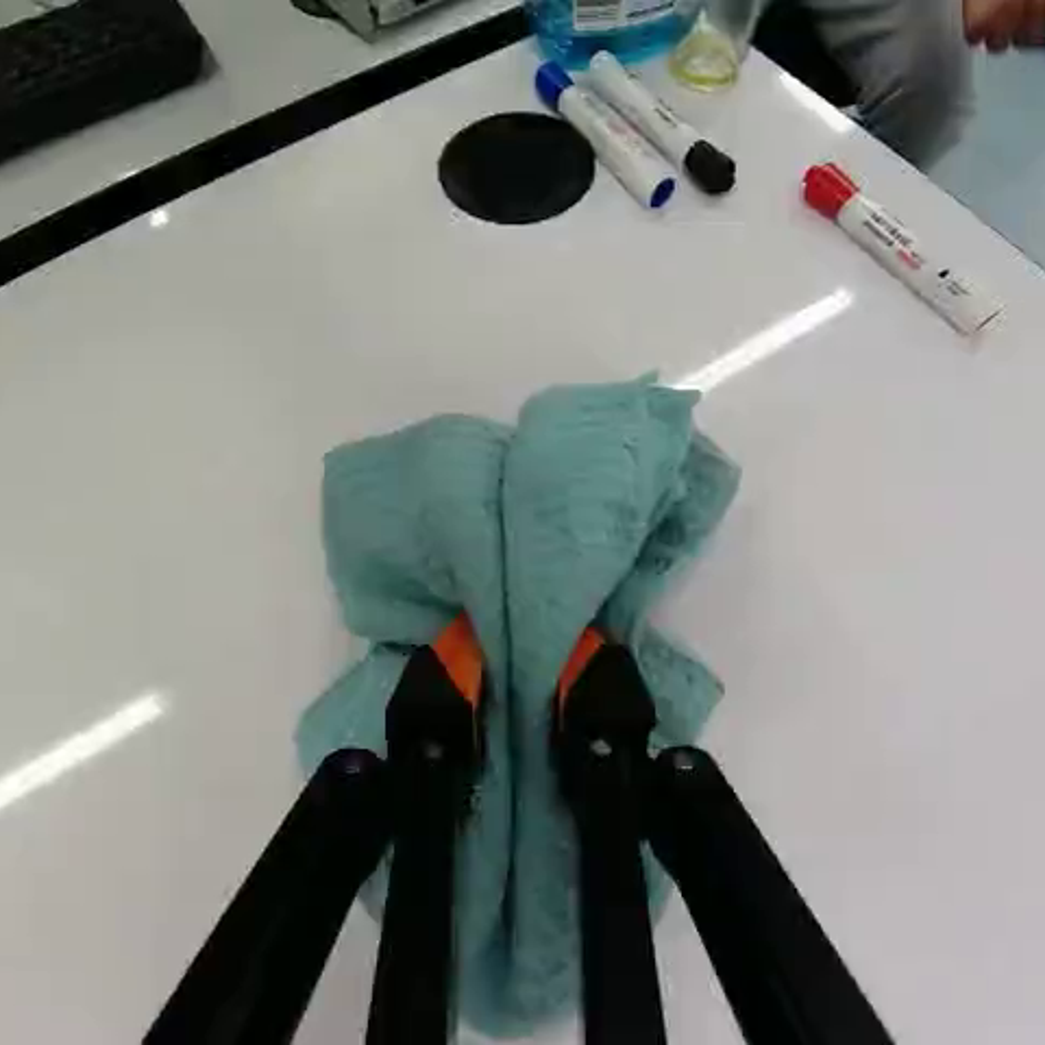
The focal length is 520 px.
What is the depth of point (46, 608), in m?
0.22
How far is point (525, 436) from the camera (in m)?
0.14
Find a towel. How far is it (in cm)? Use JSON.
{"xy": [545, 527], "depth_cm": 13.1}
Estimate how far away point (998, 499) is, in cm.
22.9
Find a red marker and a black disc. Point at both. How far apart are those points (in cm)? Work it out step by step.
Red marker: at (830, 190), depth: about 27.5 cm
Black disc: at (514, 168), depth: about 29.8 cm
Offset across the image: about 17.1 cm
Depth offset = 29.8 - 27.5 = 2.3 cm
Distance = sqrt(offset across the image^2 + depth offset^2) = sqrt(17.1^2 + 2.3^2) = 17.3 cm
